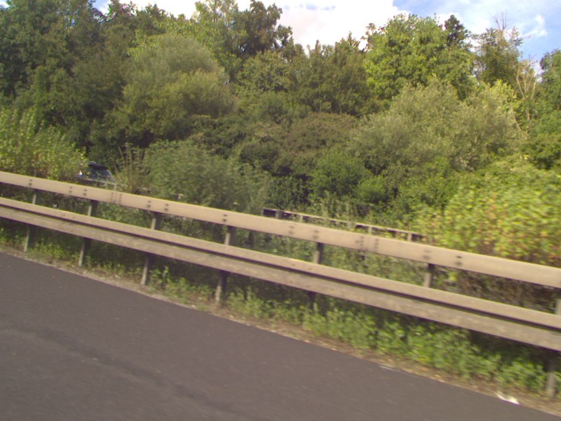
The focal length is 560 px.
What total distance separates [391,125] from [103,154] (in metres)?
18.4

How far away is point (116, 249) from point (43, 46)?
36461mm

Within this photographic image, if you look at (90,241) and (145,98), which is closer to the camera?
(90,241)

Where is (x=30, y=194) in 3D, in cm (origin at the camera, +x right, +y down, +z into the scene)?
(-450, -27, 1007)

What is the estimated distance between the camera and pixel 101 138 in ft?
113

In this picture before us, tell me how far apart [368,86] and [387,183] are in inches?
756

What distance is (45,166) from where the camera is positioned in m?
10.6

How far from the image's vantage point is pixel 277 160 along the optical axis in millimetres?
28506

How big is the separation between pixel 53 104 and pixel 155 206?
3368 cm

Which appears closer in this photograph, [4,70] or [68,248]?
[68,248]

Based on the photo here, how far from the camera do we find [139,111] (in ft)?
104

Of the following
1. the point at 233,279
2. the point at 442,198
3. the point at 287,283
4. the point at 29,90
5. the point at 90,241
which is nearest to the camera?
the point at 287,283

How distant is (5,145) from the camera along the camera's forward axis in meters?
10.0

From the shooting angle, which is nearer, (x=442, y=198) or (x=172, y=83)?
(x=442, y=198)

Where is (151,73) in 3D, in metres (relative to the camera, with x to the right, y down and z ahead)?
(-7.49, -7.64, 32.21)

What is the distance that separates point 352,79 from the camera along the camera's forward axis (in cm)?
3647

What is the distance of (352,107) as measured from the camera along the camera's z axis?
36.8 m

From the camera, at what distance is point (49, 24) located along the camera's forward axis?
4199 cm

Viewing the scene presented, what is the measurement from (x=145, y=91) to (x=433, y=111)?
51.8 ft

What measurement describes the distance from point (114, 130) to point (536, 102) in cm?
2957

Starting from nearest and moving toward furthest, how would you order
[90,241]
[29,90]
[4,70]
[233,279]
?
[233,279], [90,241], [29,90], [4,70]

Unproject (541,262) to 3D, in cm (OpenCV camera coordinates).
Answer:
(262, 50, 570)

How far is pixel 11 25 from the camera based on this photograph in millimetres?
41091
